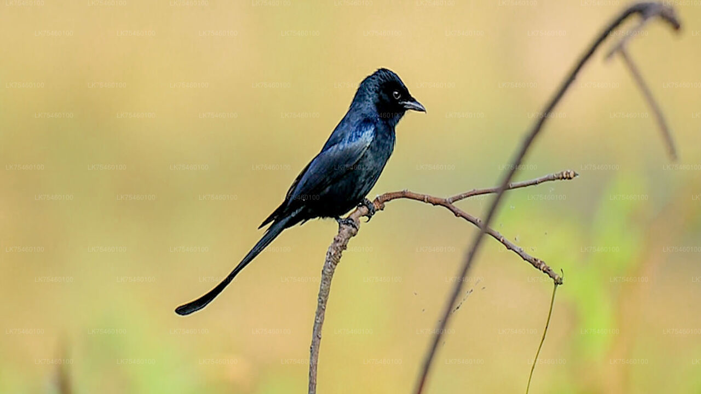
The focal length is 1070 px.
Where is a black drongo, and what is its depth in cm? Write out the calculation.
Pixel: (337, 165)
Endpoints: (190, 313), (407, 90)
Span in pixels = √((407 - 190)² + (313 - 90)²) = 311 px
True span ≈ 24.5 cm
Depth = focal length × true span / span in pixels = 1070 × 24.5 / 311 = 84.3 cm
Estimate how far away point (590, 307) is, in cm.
63.6
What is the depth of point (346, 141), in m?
0.846
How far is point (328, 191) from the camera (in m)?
0.833
